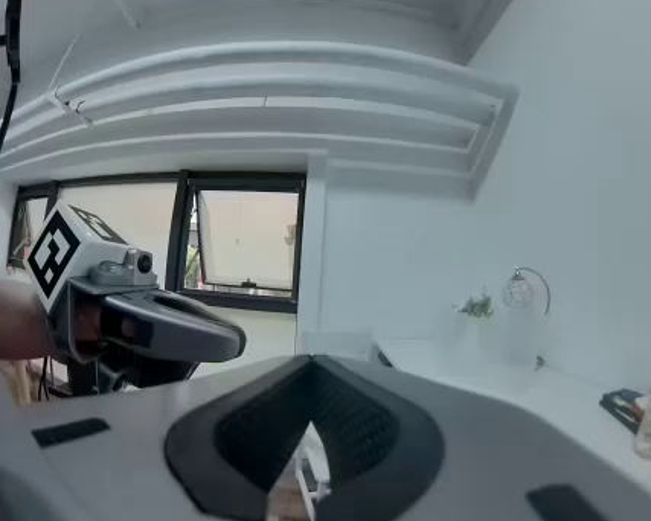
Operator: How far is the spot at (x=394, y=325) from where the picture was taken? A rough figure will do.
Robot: 123 cm
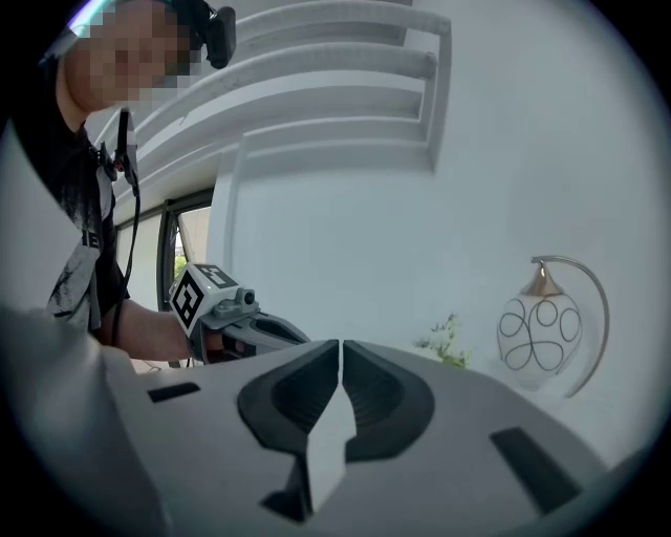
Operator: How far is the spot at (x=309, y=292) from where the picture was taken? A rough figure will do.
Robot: 60 cm
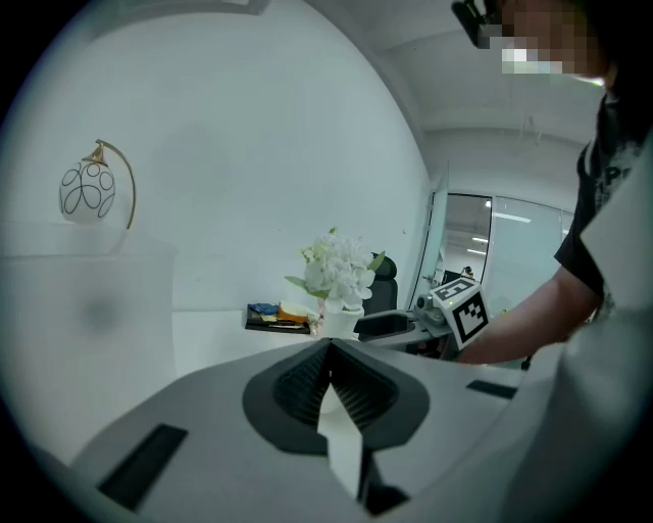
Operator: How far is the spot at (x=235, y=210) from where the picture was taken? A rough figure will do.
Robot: 43 cm
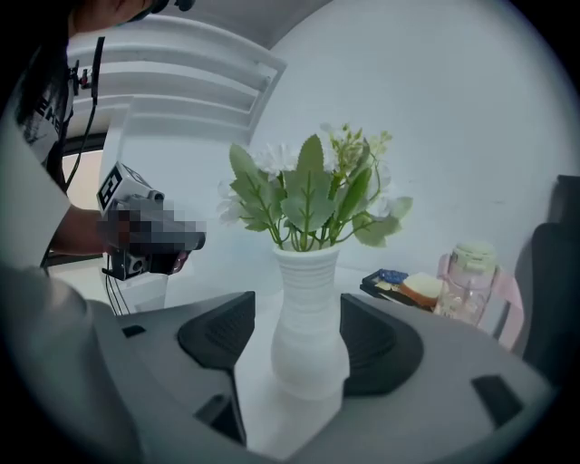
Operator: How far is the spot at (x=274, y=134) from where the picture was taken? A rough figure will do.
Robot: 74 cm
